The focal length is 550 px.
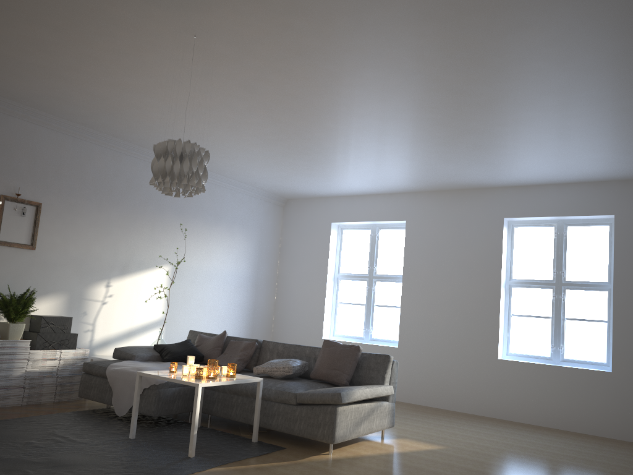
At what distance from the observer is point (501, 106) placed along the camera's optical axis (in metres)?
4.32

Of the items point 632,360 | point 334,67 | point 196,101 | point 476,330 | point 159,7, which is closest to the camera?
point 159,7

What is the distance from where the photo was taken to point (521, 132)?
4.83m

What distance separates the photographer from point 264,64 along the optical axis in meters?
3.90

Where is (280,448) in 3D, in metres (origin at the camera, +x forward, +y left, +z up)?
(4.25, 0.28, -1.56)

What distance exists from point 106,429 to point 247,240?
3.99 m

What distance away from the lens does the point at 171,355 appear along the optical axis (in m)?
5.45

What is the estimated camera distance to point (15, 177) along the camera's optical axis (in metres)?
5.23

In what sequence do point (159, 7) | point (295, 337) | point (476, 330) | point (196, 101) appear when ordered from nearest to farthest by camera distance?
point (159, 7) < point (196, 101) < point (476, 330) < point (295, 337)

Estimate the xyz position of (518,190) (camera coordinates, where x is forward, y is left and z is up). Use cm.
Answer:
(670, -247, 68)

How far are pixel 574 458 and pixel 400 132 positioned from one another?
3251 millimetres

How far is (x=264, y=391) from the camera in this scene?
4531 mm

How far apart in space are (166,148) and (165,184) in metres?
0.23

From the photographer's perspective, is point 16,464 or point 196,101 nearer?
point 16,464

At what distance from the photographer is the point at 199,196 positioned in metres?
7.20

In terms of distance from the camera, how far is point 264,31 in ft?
11.3

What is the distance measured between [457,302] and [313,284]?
87.4 inches

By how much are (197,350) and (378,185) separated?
3.18 meters

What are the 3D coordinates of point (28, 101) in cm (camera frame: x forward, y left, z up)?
(510, 268, 134)

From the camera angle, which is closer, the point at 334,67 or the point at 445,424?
the point at 334,67

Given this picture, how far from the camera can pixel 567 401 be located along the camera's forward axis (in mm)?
6069

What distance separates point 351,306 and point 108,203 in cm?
370

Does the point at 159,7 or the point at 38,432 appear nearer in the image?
the point at 159,7
